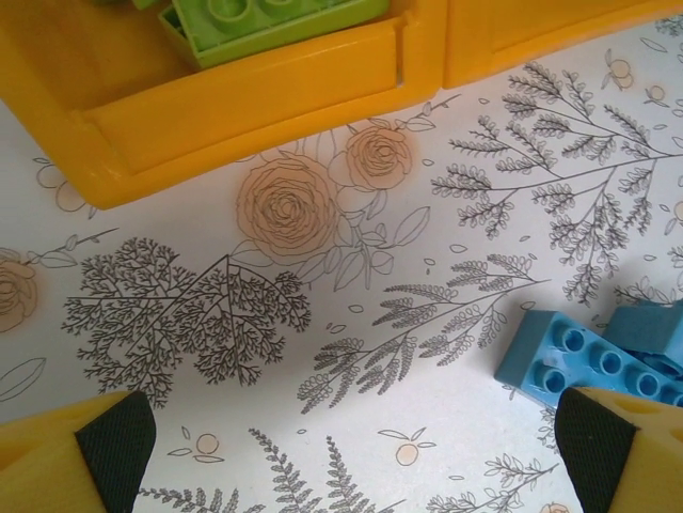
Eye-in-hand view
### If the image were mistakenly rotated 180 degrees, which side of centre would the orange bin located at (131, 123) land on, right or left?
right

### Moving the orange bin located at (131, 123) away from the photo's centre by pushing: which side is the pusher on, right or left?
right

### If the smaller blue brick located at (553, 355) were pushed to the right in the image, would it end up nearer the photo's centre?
no

